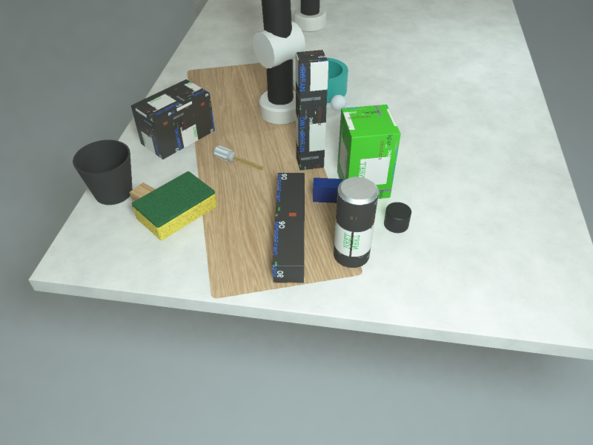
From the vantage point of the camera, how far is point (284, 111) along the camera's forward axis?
98.9 centimetres

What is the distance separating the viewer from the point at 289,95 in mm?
992

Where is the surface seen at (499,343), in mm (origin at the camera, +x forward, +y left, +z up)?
(692, -267, -158)

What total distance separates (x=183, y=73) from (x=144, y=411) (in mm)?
807

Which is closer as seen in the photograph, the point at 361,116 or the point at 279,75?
the point at 361,116

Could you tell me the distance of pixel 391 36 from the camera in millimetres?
1269

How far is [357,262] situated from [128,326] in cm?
92.6

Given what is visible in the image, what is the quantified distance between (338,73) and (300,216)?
0.443 m

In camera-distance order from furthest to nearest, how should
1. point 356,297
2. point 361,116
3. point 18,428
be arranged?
point 18,428 > point 361,116 > point 356,297

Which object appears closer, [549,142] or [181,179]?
[181,179]

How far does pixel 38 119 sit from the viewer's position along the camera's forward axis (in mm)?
2161

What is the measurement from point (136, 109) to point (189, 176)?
0.535ft

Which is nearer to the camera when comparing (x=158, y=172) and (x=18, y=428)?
(x=158, y=172)

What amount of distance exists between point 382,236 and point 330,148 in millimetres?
231

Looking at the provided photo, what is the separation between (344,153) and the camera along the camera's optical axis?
0.836 m

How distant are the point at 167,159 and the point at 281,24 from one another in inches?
11.99

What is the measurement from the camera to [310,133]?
0.864 meters

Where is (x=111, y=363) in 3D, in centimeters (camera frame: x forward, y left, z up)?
(138.0, 48.3, -36.7)

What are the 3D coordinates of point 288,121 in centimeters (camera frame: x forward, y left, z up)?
(100.7, 1.5, 19.3)

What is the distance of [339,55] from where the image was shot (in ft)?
3.949

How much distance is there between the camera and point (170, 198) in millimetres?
817

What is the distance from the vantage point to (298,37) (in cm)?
92.1

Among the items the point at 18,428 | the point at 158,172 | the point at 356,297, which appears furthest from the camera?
the point at 18,428
